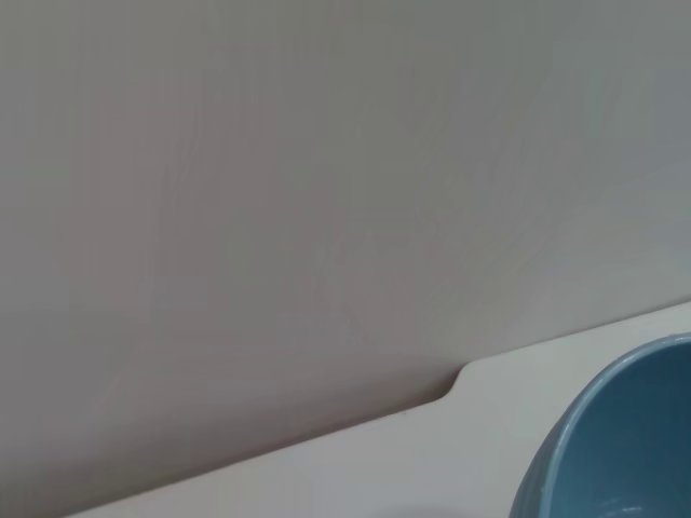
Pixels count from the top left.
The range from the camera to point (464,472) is 39 cm.
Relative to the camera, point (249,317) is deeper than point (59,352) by 5 cm.
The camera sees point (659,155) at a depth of 47 cm.
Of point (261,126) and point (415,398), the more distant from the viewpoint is point (415,398).
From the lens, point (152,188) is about 27 cm away.
